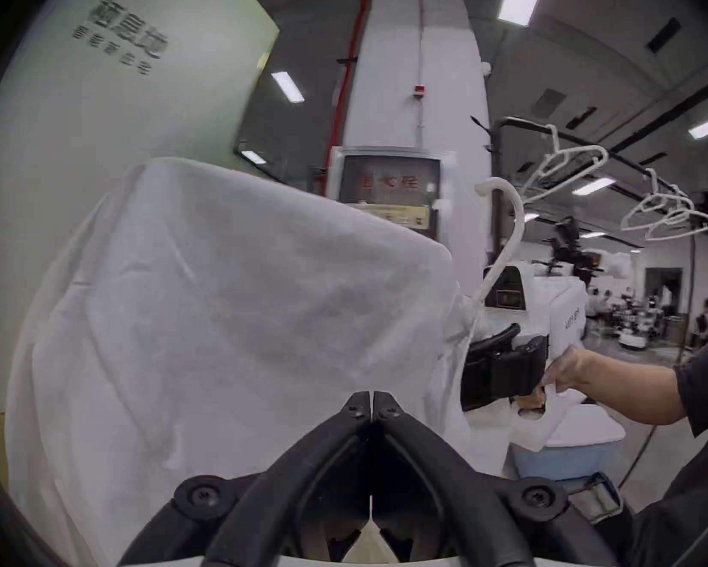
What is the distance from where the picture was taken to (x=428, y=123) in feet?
4.523

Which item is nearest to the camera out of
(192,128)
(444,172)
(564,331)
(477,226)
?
(564,331)

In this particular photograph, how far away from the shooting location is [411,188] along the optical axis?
120.5 centimetres

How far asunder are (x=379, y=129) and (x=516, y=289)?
1647 mm

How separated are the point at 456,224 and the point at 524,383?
1.425m

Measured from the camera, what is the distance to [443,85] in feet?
4.419

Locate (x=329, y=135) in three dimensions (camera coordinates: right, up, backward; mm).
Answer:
(-180, 1020, -1490)

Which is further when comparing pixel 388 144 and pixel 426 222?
pixel 388 144

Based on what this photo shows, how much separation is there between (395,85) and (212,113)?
1431 millimetres

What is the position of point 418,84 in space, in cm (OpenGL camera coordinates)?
(44.7, 147.9, -137.5)

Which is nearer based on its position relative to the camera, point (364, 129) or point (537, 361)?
point (537, 361)

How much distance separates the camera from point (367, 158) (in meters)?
1.243

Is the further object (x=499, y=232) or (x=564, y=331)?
(x=499, y=232)

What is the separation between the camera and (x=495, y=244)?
491 millimetres

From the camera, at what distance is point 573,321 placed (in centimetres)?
16.3

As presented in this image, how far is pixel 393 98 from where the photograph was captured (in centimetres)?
141.4

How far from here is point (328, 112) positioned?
1489mm

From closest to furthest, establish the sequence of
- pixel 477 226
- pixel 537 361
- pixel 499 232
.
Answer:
1. pixel 537 361
2. pixel 499 232
3. pixel 477 226

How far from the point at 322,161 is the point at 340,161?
29.0 cm

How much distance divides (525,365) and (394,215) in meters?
1.171

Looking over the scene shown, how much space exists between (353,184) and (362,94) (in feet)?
2.883

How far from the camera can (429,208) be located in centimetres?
119.1

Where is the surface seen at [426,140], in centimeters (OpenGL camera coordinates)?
(46.0, 94.5, -138.7)
